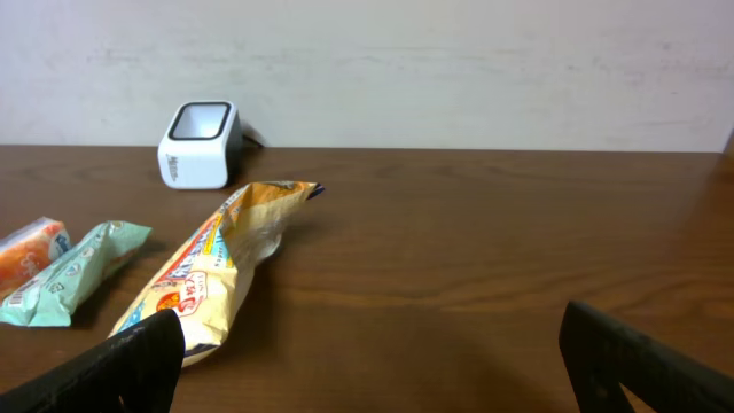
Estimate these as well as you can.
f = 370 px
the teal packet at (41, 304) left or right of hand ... Left.
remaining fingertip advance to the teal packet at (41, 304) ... 155 millimetres.
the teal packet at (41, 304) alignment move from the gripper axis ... 251 millimetres to the left, then 118 millimetres down.
